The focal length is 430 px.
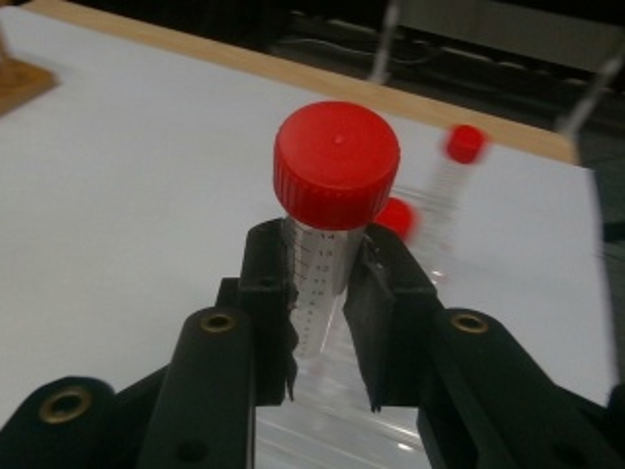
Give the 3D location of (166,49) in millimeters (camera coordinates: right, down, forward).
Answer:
(-199, -252, 562)

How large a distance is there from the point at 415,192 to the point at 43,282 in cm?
30.4

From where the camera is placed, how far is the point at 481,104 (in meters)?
1.742

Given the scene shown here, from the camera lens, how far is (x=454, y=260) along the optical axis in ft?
1.106

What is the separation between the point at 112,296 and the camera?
275 millimetres

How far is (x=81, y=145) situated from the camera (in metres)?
0.376

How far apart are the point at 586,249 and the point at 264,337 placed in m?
0.367

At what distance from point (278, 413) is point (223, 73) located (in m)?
0.401

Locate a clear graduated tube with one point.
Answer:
(323, 268)

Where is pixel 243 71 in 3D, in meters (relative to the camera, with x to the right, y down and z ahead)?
(-0.090, -0.211, 0.543)

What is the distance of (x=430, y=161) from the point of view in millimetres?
423

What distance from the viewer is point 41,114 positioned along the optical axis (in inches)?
15.77

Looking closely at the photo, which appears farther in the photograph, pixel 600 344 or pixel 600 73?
pixel 600 73

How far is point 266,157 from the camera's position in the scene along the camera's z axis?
39.7cm

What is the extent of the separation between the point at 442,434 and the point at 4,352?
268 millimetres

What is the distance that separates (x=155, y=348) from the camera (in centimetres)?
25.4

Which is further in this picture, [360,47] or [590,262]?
[360,47]

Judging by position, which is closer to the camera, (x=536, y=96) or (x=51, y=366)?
(x=51, y=366)
